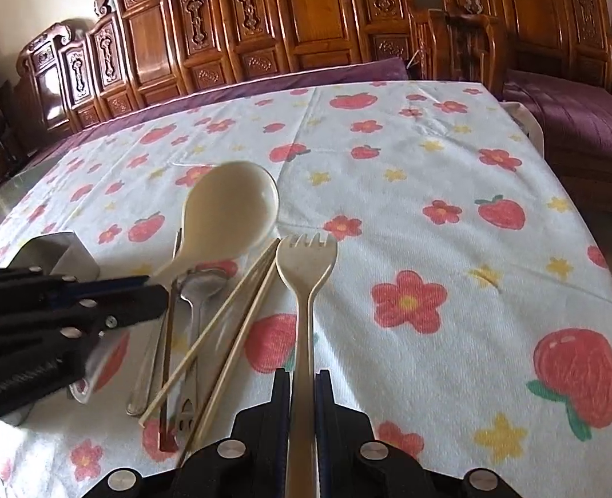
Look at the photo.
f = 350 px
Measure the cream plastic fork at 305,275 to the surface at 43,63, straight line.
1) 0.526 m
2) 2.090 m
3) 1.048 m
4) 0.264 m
2
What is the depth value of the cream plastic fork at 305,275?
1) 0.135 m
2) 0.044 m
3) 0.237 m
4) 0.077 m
1
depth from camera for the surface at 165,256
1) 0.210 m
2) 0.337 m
2
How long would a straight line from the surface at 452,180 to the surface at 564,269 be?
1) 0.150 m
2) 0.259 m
1
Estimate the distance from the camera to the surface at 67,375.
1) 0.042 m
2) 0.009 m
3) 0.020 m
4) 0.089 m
4
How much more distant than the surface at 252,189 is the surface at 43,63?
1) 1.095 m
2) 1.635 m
1
